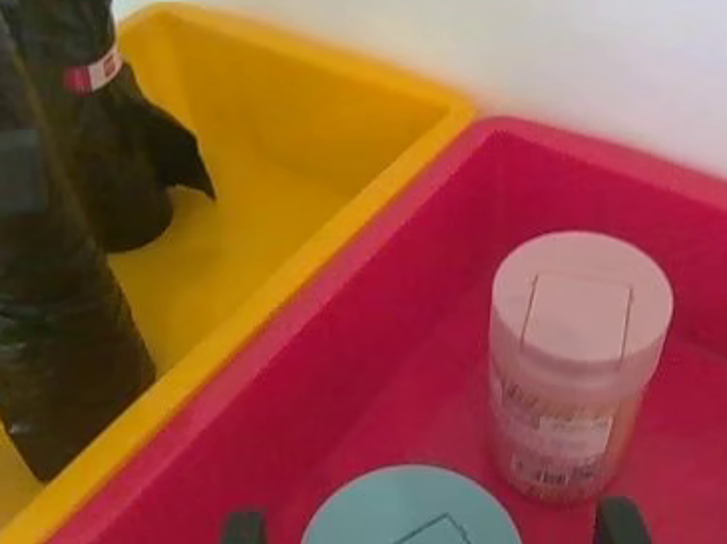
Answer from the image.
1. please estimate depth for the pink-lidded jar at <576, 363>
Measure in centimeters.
The depth is 20.1 cm.
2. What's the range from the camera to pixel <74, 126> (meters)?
0.315 m.
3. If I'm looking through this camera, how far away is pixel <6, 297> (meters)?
It's roughly 0.238 m from the lens.
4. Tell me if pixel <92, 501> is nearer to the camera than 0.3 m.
yes
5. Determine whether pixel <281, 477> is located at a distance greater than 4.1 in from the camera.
yes
